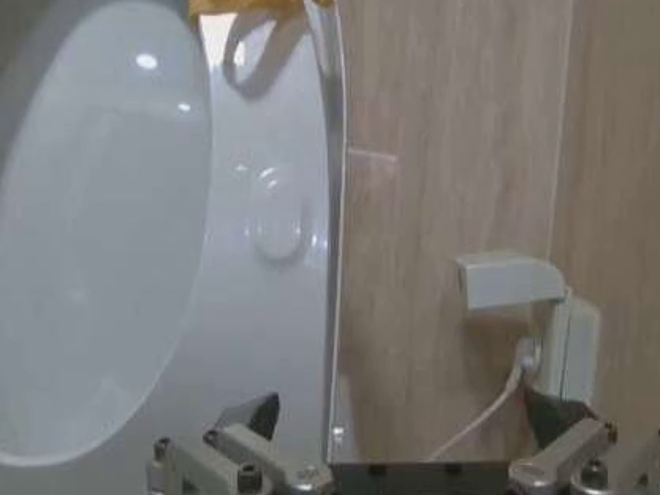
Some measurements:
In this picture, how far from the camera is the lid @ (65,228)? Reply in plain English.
Close to 38.3 cm.

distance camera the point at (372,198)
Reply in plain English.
Roughly 66.7 cm.

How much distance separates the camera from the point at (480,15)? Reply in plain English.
The point at (480,15) sits about 66.8 cm away.

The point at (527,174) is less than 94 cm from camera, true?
Yes

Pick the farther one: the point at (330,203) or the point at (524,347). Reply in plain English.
It's the point at (524,347).

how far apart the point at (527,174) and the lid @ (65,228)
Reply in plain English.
Somewhere around 53.1 cm.

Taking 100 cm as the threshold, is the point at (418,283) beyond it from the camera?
No

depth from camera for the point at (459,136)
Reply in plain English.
The point at (459,136) sits about 66.4 cm away.

